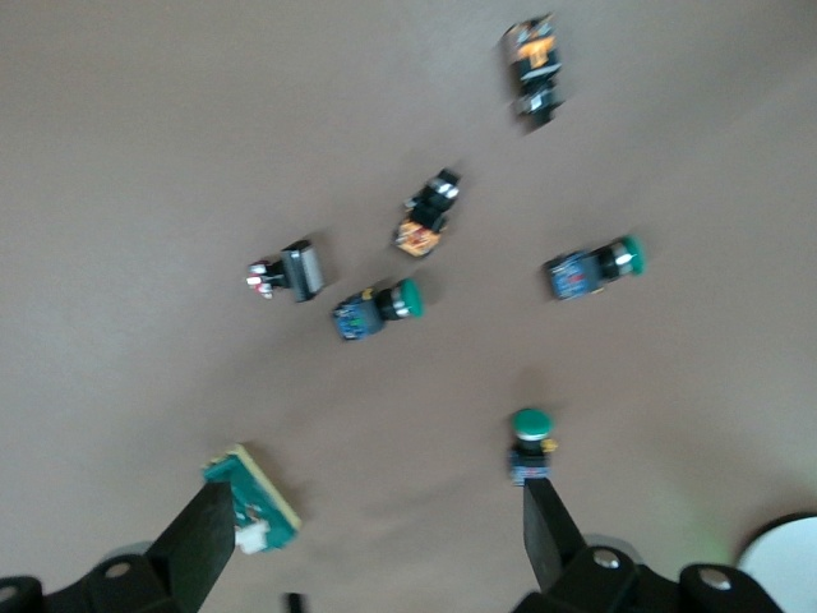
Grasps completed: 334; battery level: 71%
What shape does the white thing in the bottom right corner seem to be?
Round
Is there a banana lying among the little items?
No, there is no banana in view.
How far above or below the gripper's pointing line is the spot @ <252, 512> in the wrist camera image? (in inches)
7.6 inches down.
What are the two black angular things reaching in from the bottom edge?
The gripper's fingers
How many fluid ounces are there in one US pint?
16 fluid ounces
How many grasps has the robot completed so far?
The robot has completed 334 grasps.
